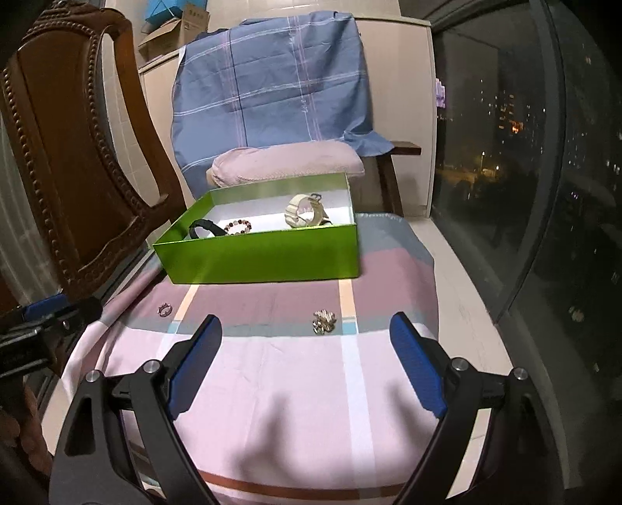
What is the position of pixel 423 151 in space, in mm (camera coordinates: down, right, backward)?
(-509, 585, -1030)

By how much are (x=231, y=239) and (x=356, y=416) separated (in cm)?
22.0

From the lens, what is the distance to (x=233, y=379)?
0.625 ft

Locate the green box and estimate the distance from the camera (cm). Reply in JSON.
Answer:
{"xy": [264, 258], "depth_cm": 27.6}

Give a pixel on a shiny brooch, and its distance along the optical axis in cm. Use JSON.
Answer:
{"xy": [324, 322], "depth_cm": 22.8}

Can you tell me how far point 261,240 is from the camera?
0.858 feet

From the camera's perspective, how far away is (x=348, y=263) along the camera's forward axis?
270 mm

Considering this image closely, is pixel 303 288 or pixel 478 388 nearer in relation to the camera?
pixel 478 388

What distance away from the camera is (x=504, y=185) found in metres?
0.573

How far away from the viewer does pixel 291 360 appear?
0.204 meters

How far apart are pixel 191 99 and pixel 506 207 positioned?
1392mm

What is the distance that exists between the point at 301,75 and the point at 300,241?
0.980 meters

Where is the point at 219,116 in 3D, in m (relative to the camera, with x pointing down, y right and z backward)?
(-0.636, -0.411, -0.934)

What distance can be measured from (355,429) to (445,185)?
1.212m

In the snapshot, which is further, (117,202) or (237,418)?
(117,202)

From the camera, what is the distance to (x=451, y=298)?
2.481 feet

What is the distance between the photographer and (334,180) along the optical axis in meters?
0.416

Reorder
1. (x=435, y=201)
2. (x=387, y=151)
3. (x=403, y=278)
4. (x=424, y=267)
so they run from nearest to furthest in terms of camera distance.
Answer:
(x=403, y=278) → (x=424, y=267) → (x=387, y=151) → (x=435, y=201)

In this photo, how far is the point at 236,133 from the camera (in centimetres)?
96.1
